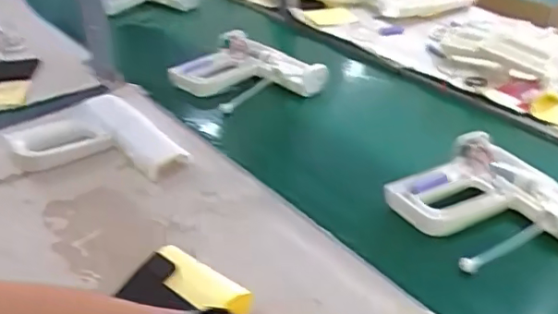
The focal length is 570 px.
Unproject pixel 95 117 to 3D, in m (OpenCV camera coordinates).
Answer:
(-0.265, -0.057, 0.824)

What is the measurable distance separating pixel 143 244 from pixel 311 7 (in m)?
0.857

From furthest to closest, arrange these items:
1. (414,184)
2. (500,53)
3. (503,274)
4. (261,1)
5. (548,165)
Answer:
(261,1) > (500,53) > (548,165) > (414,184) > (503,274)

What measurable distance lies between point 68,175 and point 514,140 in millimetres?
642

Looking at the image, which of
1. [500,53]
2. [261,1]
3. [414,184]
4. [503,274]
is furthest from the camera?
[261,1]

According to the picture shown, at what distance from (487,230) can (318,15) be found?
0.809 meters

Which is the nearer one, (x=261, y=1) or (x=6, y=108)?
(x=6, y=108)

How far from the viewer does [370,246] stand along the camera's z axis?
2.281 feet

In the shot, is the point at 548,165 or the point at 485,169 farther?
the point at 548,165

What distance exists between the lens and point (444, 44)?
3.464 feet

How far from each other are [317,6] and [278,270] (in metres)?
0.853

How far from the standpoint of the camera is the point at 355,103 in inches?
38.10

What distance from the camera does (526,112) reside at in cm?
88.7

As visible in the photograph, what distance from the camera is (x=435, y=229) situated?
26.18 inches

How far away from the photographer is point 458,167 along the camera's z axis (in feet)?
2.418

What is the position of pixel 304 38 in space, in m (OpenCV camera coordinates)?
(0.056, -0.260, 1.252)

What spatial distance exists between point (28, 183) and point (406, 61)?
0.725m

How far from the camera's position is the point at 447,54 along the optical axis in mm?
1045

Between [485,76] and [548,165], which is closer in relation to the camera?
[548,165]

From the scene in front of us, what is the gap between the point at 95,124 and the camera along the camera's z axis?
0.815m

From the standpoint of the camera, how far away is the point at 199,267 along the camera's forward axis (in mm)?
552

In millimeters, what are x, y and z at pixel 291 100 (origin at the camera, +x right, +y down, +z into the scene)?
(21, -96, 967)

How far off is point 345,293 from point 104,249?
263 millimetres
